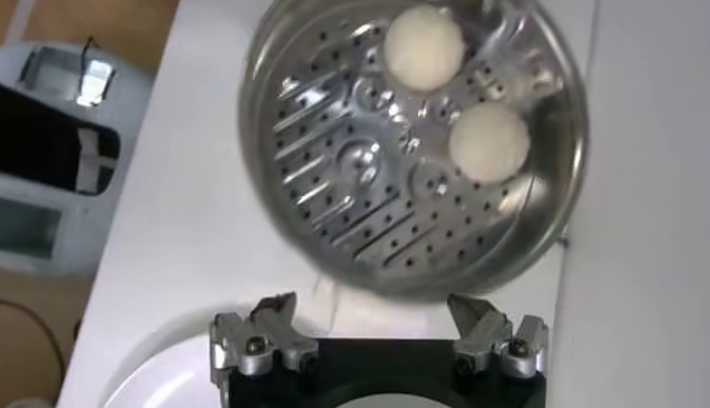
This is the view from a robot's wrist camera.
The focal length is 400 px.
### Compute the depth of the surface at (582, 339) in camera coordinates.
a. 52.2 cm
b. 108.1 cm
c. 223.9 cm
a

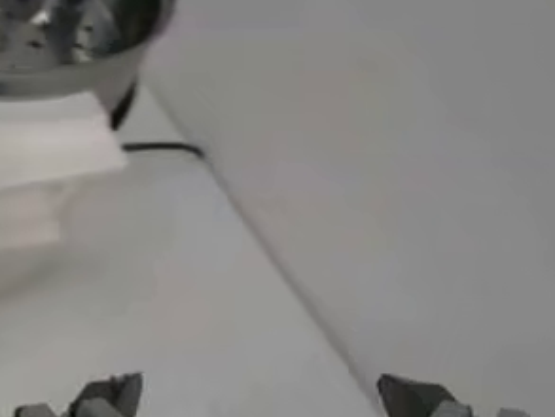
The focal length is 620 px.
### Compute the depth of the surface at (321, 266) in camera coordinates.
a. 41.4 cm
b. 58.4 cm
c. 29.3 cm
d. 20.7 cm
b

